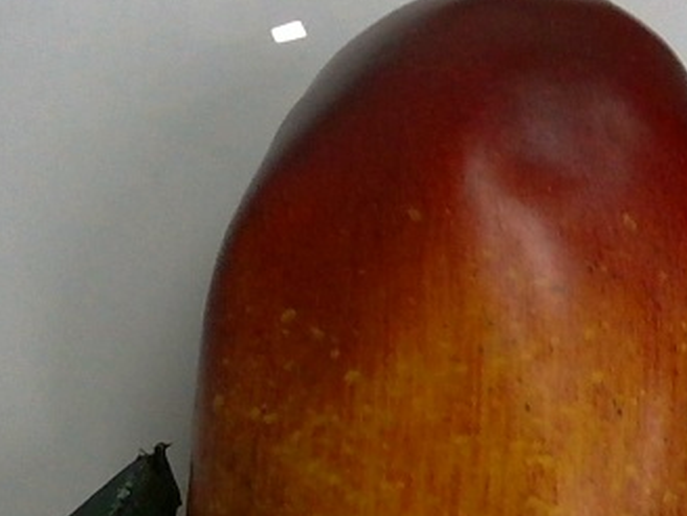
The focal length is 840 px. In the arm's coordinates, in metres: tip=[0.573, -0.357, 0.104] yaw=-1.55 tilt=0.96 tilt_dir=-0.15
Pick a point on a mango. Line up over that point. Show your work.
Mango: at (478, 420)
Spot straight below the gripper: (509, 462)
Offset right in the picture ≈ -0.013 m
Offset up in the picture ≈ -0.003 m
Picture right, in the arm's axes = (cos(yaw), sin(yaw)) = (cos(-1.55), sin(-1.55)) = (0.021, -1.000)
Picture up, in the arm's axes = (-sin(yaw), cos(yaw)) = (1.000, 0.021)
Move = offset right · picture right + offset up · picture up = -0.013 · (0.021, -1.000) + (-0.003) · (1.000, 0.021) = (-0.003, 0.013) m
Goal = tip + move = (0.573, -0.357) + (-0.003, 0.013) = (0.570, -0.344) m
Length of the move = √((-0.003)² + 0.013²) = 0.013 m
Lined up before moving (within 0.02 m)? 0.013 < 0.02, so yes
